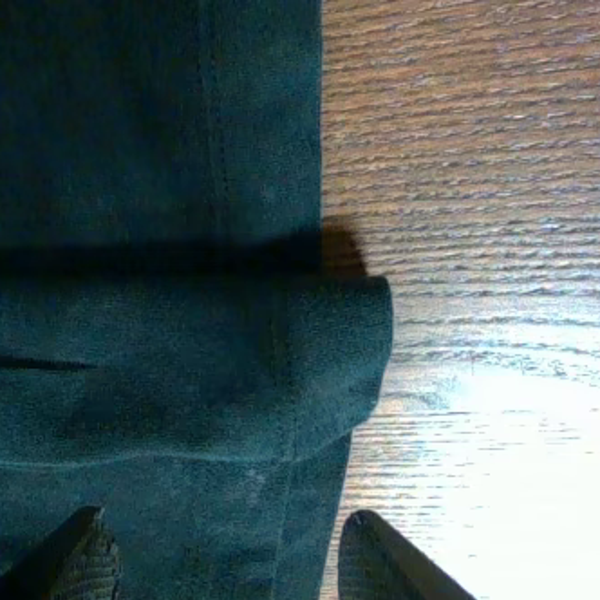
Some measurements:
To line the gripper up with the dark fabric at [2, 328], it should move 0.054 metres left and 0.012 metres up.
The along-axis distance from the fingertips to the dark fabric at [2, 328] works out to 0.056 metres.
